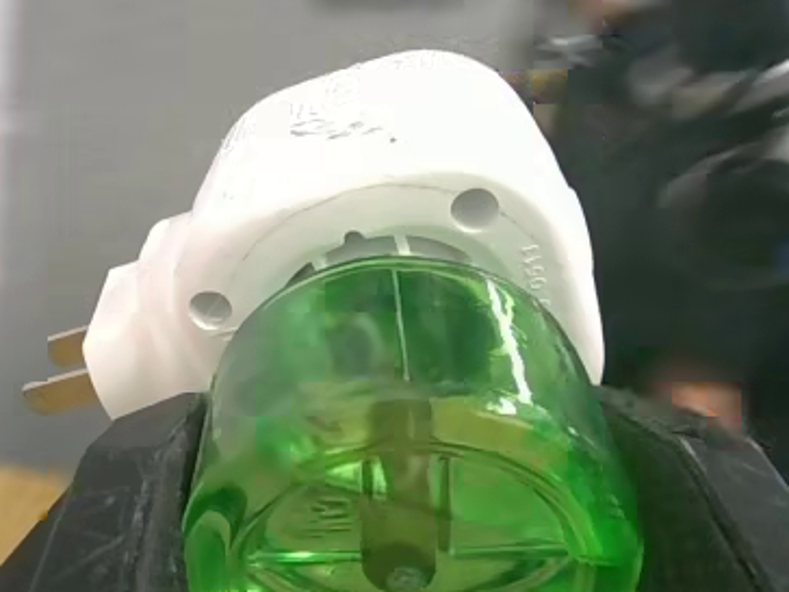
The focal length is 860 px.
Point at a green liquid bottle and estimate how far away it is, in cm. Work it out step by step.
Location: (415, 541)
Endpoints: (202, 444), (636, 530)
Apparent size = √((636 − 202)² + (530 − 444)²) = 442 px
Real size ≈ 4.0 cm
Depth = focal length × real size ÷ apparent size = 860 × 4.0 ÷ 442 = 7.8 cm
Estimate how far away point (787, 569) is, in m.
0.062
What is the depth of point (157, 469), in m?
0.076
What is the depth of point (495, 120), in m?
0.104
